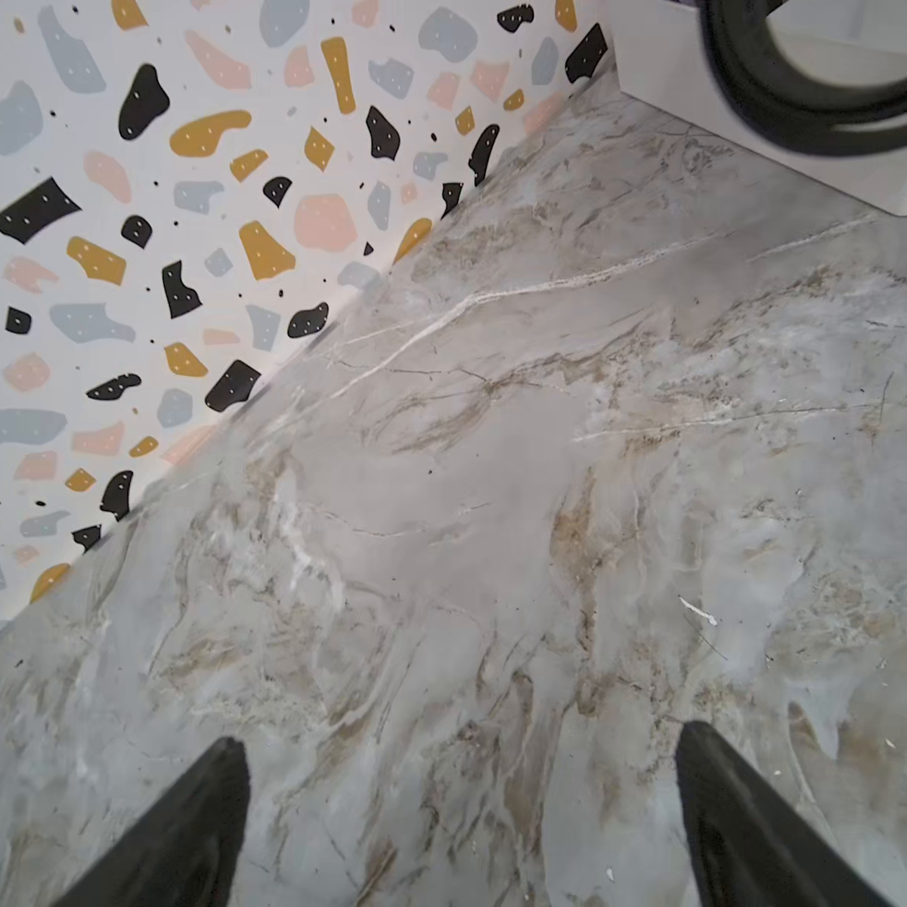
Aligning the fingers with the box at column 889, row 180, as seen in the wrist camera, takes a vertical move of 9.6 centimetres up.
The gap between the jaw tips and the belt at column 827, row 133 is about 39.7 centimetres.
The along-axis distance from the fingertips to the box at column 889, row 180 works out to 26.5 centimetres.
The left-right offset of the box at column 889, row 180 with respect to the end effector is 25.3 centimetres right.
